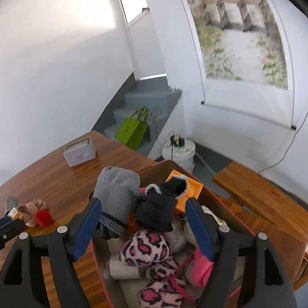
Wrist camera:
What is the distance between the camera and the cardboard box at (157, 166)?
Answer:
28 centimeters
How far away from the viewer does the black sock at (157, 208) sit?
Answer:
16 centimeters
From the grey sock at (117, 189), how far is the white bucket at (179, 151)?
Answer:
105 centimeters
please estimate depth for the white bucket at (179, 151)
Answer:
119 centimeters
